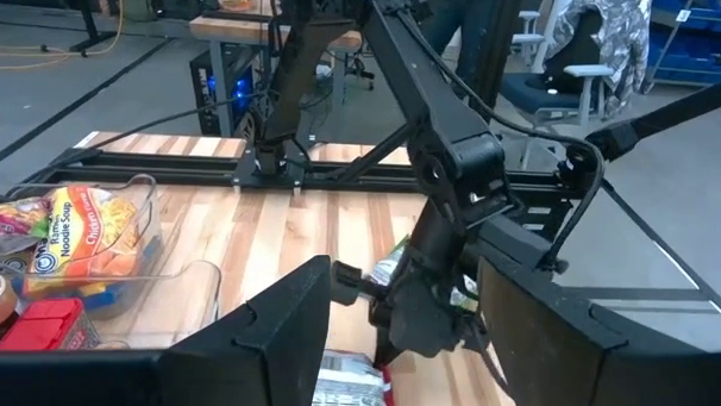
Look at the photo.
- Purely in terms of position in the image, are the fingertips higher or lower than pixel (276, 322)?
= higher
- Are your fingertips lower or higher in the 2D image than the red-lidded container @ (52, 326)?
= higher
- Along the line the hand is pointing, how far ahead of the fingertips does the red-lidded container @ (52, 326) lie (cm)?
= 19.5
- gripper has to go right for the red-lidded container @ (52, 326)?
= no
